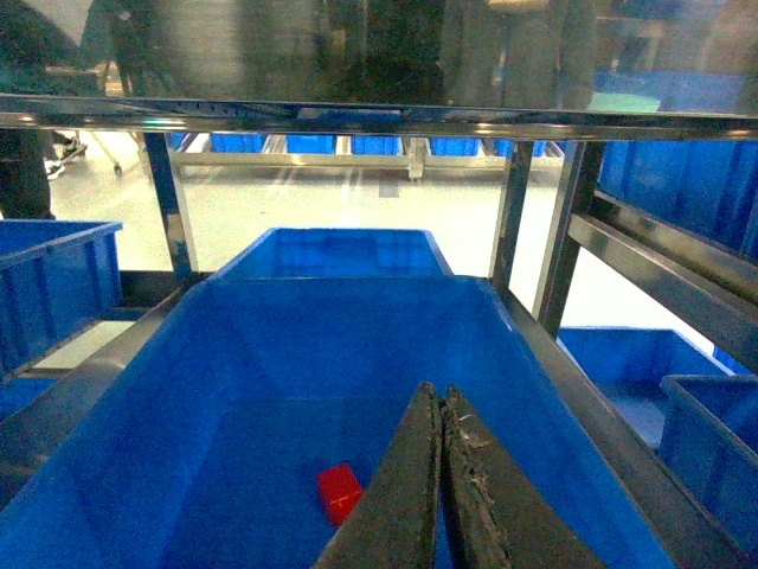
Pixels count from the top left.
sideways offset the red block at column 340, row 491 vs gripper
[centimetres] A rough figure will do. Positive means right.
-5
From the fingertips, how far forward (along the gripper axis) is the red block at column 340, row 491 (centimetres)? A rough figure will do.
21
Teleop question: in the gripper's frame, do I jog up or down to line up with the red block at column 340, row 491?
down
